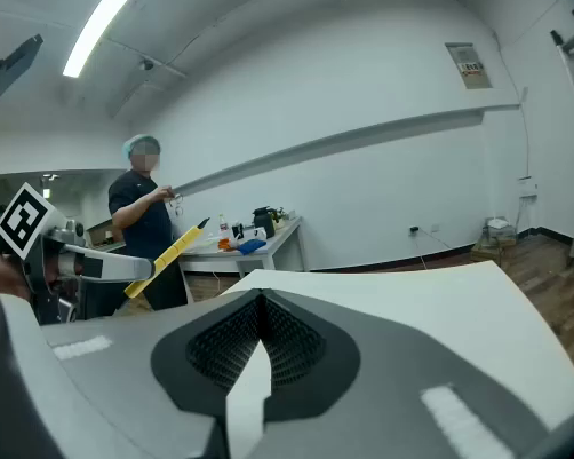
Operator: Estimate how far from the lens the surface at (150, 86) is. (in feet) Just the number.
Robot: 5.6
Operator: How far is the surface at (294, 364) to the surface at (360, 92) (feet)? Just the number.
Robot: 6.3
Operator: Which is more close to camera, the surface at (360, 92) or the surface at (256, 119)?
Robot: surface at (360, 92)
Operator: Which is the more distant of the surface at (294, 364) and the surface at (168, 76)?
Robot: surface at (168, 76)
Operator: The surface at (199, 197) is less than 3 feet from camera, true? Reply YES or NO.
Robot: NO
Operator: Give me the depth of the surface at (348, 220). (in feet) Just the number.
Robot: 5.6
